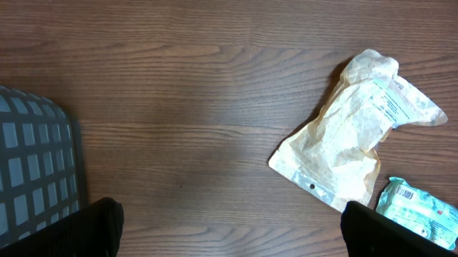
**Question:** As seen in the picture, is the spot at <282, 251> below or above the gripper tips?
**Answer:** below

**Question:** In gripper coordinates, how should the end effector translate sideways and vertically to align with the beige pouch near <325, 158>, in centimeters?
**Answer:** right 13.6 cm, down 11.1 cm

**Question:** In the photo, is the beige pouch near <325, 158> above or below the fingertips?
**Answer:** above

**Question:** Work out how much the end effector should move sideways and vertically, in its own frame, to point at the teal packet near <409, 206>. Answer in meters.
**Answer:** right 0.272 m, down 0.187 m

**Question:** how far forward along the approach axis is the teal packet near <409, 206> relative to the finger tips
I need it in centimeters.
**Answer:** 19.1 cm

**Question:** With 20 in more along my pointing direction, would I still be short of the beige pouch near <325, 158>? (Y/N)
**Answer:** N

